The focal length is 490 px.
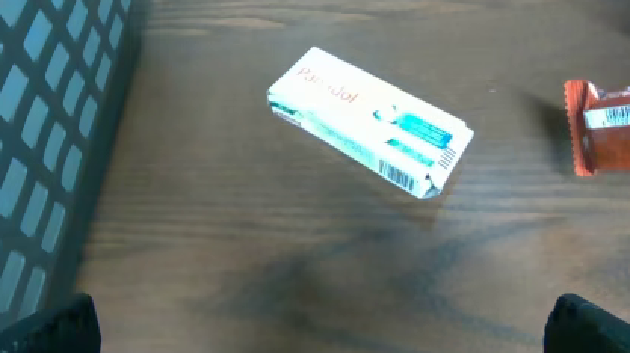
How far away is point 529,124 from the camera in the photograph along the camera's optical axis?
326 millimetres

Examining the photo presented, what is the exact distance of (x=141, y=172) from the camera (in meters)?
0.336

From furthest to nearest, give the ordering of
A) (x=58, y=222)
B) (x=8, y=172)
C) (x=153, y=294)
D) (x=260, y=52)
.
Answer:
1. (x=260, y=52)
2. (x=153, y=294)
3. (x=58, y=222)
4. (x=8, y=172)

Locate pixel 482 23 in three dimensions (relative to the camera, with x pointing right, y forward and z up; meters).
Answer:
(0.130, 0.372, 0.119)

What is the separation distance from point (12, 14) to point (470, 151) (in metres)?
0.266

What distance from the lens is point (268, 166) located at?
1.081 ft

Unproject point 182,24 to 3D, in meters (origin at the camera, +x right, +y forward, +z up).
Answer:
(-0.110, 0.402, 0.126)

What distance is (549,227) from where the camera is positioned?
0.291 metres

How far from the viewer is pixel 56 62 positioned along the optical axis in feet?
0.841

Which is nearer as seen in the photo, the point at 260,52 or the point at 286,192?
the point at 286,192

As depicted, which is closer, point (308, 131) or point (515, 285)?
point (515, 285)

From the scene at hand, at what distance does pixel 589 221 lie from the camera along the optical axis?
29.0 centimetres

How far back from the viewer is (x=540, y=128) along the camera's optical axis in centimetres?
32.3

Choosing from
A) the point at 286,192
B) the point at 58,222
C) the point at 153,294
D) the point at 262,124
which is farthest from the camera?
the point at 262,124

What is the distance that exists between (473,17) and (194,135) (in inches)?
9.13

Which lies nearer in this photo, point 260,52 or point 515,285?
point 515,285

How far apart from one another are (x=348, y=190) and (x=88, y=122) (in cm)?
16.6

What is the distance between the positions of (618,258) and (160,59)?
343 mm

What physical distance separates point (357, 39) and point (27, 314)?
0.278 metres

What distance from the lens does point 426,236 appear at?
11.68 inches

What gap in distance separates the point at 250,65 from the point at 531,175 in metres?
0.215

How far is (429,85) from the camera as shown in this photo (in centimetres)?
34.8

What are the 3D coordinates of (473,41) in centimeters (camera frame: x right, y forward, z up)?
(12.0, 36.4, 10.3)
